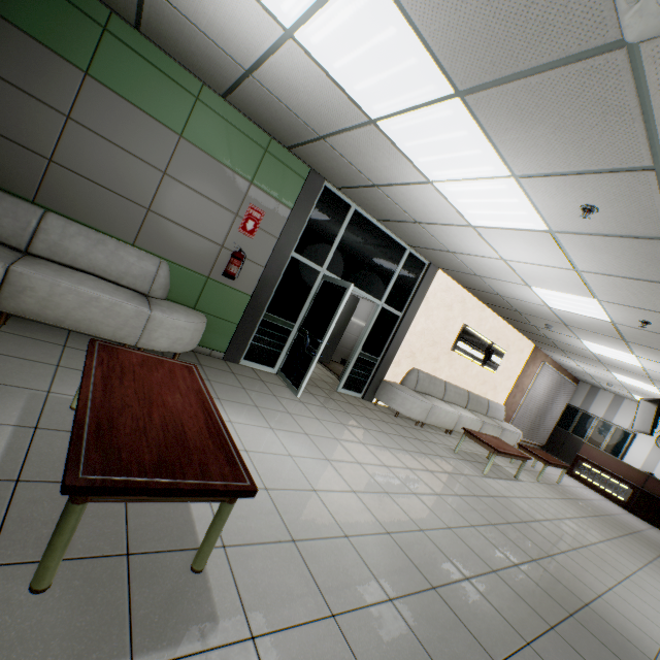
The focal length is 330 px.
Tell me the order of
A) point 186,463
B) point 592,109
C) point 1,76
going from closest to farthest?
point 186,463 < point 592,109 < point 1,76

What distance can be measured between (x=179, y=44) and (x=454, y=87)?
2987 millimetres

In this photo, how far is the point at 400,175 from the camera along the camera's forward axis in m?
3.97

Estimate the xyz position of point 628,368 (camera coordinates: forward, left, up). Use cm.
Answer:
(786, -711, -92)

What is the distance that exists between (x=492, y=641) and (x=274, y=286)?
15.3 ft

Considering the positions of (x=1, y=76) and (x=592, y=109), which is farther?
(x=1, y=76)

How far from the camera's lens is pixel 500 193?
334 cm

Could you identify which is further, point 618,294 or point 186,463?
point 618,294

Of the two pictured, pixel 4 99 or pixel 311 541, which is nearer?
pixel 311 541

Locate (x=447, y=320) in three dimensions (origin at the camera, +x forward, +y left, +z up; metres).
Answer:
(7.94, -2.82, 0.24)

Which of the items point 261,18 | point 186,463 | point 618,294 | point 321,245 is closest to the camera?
point 186,463

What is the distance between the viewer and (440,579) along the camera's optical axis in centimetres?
254

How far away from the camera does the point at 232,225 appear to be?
15.6 feet

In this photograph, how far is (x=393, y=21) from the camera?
2074mm

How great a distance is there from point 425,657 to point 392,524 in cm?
114

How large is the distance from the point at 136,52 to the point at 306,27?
248cm

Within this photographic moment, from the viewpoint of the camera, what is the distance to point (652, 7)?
140 centimetres

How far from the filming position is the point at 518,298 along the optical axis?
656 cm

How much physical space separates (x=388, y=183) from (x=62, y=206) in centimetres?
388

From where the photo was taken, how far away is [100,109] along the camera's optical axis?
366 cm

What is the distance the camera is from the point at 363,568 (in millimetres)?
2254

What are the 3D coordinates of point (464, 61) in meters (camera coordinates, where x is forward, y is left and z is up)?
(2.11, -0.86, 1.72)

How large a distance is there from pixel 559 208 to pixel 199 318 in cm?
424
